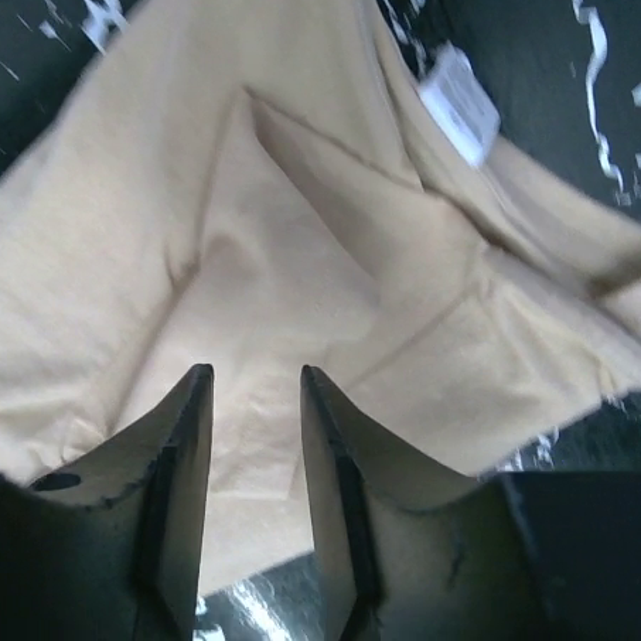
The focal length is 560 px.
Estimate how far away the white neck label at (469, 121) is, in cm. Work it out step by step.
Physical size ≈ 3.4 cm
Endpoints: (435, 63), (489, 153)
Size in the image = √((489 - 435)² + (153 - 63)²) = 105 px
Distance from the camera = focal length · physical size / size in the image = 560 · 3.4 / 105 = 18.1 cm
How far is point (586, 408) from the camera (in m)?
0.221
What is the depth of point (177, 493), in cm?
8.4
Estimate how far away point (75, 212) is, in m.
0.222
